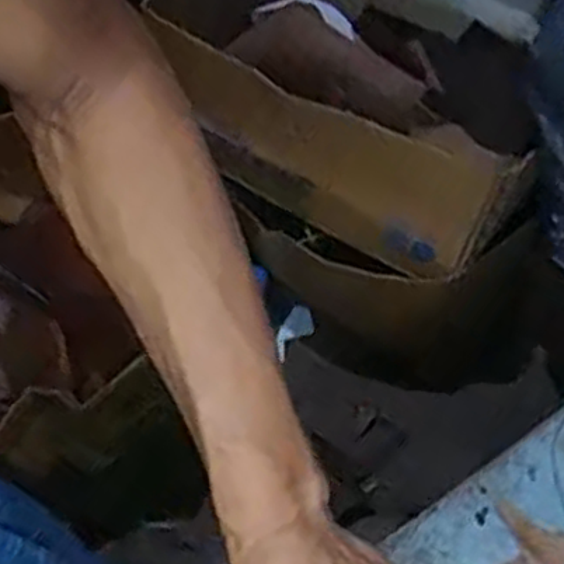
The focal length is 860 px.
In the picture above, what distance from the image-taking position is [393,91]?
1.29m

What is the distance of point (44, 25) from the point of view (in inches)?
13.02

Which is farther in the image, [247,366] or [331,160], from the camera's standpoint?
[331,160]

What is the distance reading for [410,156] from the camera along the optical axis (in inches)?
55.26

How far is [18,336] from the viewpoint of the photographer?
137.7 centimetres

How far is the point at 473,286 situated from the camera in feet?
4.54

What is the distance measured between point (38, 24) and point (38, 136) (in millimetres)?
79

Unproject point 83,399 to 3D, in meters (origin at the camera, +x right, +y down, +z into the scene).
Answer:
(-0.303, 0.182, 1.351)

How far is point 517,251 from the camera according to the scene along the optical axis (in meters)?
1.33

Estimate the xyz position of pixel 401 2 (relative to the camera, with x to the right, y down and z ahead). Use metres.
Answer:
(0.220, -0.504, 1.572)

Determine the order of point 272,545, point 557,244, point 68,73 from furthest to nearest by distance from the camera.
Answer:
point 557,244
point 272,545
point 68,73

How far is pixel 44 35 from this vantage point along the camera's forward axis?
33.2 centimetres

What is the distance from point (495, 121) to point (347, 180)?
0.25m

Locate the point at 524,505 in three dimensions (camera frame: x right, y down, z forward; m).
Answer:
(0.130, 0.120, 0.443)

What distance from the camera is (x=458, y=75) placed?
1.40 m

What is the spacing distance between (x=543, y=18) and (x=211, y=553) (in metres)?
0.96

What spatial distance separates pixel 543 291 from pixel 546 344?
9.4 cm

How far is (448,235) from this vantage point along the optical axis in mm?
1379

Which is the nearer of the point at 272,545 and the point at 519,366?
the point at 272,545

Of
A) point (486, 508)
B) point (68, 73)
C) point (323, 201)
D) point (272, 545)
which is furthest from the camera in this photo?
point (323, 201)

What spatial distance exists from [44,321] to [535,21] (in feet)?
2.92

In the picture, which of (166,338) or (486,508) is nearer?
(166,338)

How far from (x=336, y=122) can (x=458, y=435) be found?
575 mm
